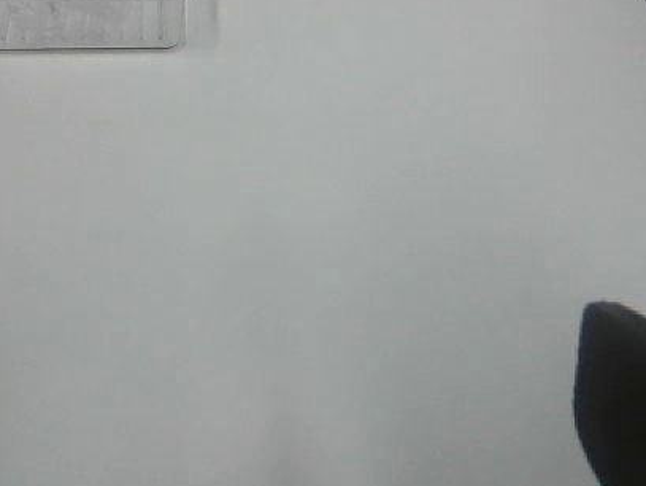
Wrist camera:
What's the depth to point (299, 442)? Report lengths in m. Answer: Roughly 0.333 m.
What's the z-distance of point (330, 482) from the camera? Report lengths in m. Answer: Point (330, 482) sits about 0.327 m away.
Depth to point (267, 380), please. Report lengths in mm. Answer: 344 mm or so.
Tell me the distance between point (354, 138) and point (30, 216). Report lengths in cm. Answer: I get 16.7 cm.
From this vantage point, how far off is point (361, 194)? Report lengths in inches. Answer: 15.6 in from the camera.
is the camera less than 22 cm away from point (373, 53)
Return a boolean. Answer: false
